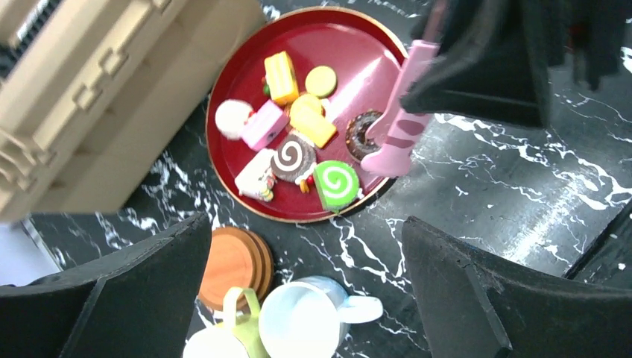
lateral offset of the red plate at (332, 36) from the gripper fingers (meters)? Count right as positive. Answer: 0.035
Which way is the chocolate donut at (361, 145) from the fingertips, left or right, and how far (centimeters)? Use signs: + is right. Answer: 6.4
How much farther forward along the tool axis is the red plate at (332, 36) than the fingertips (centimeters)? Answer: 37.5
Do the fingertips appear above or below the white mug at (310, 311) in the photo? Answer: above
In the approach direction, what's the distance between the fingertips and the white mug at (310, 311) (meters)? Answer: 0.036
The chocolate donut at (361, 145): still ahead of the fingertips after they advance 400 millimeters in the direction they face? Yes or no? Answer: no
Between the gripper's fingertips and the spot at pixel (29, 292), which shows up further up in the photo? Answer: the gripper's fingertips
